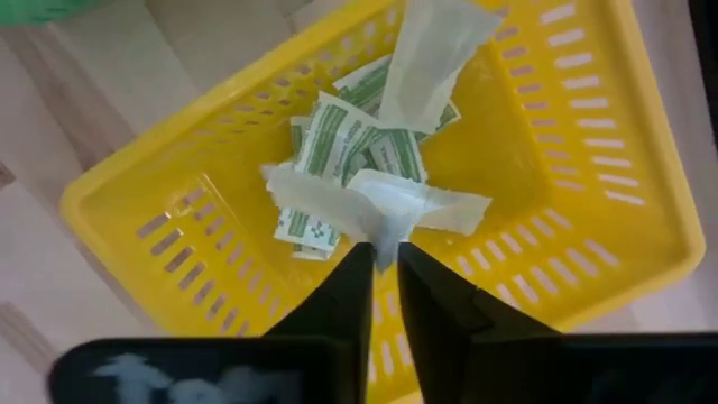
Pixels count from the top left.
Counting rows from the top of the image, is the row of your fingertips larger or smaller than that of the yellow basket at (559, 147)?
larger
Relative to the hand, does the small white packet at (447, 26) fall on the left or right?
right
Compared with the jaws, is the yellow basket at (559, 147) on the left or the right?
right
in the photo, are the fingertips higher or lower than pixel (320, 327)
higher
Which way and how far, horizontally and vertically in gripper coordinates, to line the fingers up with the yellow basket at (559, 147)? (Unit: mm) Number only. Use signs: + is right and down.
(65, -27)
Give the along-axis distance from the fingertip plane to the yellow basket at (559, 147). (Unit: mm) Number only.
39
